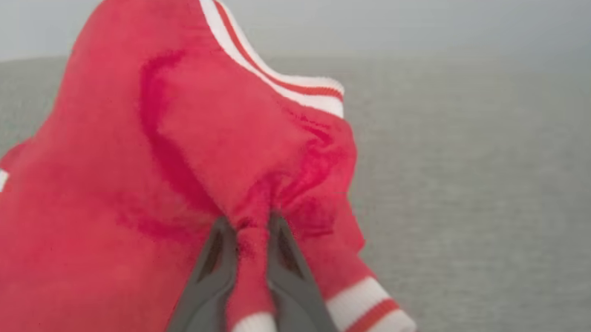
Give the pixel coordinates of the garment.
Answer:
(116, 204)

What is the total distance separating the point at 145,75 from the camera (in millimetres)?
123

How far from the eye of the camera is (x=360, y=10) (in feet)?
1.078

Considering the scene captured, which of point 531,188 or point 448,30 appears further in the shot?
point 448,30

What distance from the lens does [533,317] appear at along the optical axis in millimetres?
170

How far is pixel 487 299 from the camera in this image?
17.2 centimetres

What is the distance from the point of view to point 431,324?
0.164m

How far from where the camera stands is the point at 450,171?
210 mm

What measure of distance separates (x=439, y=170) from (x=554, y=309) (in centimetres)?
8.2

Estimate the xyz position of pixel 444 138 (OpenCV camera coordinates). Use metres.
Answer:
(0.086, -0.016, 0.223)

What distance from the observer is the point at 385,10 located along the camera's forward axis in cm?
32.8

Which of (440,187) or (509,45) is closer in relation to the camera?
(440,187)

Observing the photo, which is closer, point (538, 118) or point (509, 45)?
point (538, 118)

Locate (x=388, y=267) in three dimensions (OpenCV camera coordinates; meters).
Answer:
(0.043, 0.047, 0.175)

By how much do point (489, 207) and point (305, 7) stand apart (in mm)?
227

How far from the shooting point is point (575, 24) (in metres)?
0.340

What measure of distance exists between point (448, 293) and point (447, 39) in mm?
263

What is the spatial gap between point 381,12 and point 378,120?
152mm
